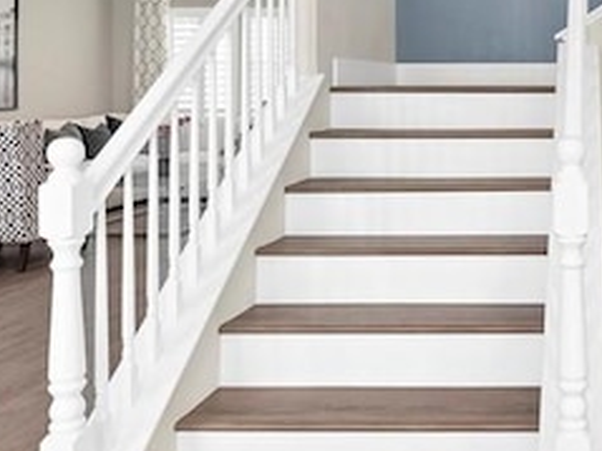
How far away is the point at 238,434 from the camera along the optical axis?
2.25 m

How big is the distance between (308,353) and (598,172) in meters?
1.01

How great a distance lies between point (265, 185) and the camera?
9.27 ft

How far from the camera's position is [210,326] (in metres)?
2.45

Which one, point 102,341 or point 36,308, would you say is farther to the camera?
point 36,308

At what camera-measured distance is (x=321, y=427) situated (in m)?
2.22

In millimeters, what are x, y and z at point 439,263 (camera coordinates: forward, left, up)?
(2623, -452, -119)

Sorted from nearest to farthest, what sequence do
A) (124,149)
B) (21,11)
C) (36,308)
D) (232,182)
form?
(124,149), (232,182), (36,308), (21,11)

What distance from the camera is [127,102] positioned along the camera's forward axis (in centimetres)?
1034

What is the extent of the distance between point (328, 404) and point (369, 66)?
6.50ft

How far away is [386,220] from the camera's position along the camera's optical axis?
115 inches

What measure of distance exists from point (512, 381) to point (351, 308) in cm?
57

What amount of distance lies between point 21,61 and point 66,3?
1056mm

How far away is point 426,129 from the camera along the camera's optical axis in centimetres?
340

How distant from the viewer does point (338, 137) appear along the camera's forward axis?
128 inches

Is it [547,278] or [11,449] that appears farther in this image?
[11,449]

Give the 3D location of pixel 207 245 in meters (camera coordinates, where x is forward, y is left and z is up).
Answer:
(2.56, 0.26, -0.05)

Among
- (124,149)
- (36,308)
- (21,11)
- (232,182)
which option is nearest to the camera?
(124,149)

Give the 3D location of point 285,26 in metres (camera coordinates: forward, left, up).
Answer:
(3.14, 0.05, 0.77)

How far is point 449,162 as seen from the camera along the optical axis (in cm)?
312

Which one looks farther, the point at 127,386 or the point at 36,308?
the point at 36,308

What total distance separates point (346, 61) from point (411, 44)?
3.51 feet

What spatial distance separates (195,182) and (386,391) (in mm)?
816
